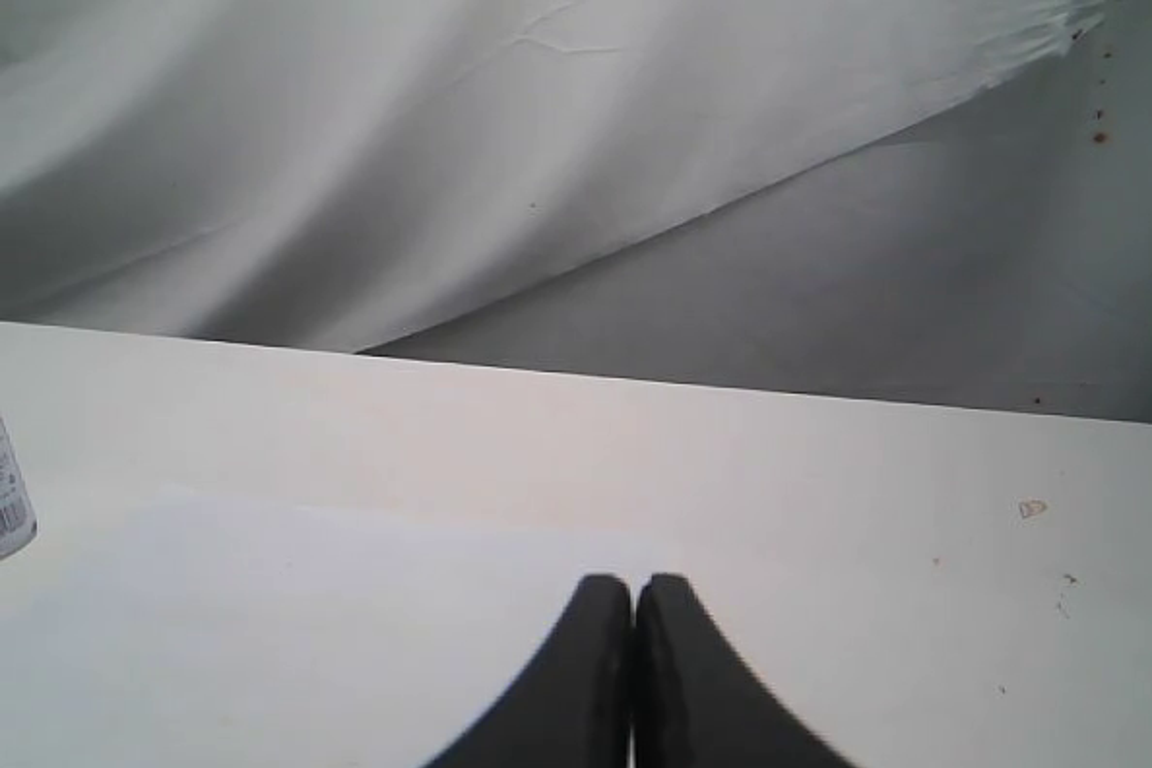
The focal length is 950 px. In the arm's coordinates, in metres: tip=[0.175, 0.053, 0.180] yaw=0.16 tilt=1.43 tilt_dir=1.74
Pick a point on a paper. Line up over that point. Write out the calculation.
Paper: at (243, 668)
Going straight down, the gripper lands: below the picture
Gap right in the picture: about -0.177 m
Gap up in the picture: about 0.241 m
Picture right, in the arm's axes = (cos(yaw), sin(yaw)) = (cos(0.16), sin(0.16)) = (0.987, 0.159)
Picture up, in the arm's axes = (-sin(yaw), cos(yaw)) = (-0.159, 0.987)
Move = gap right * picture right + gap up * picture up = -0.177 * (0.987, 0.159) + 0.241 * (-0.159, 0.987) = (-0.213, 0.210) m
Goal = tip + move = (0.175, 0.053) + (-0.213, 0.210) = (-0.038, 0.263) m
Distance to move = sqrt((-0.213)^2 + 0.210^2) = 0.299 m
Lined up before moving (within 0.02 m)? 0.299 >= 0.02, so no
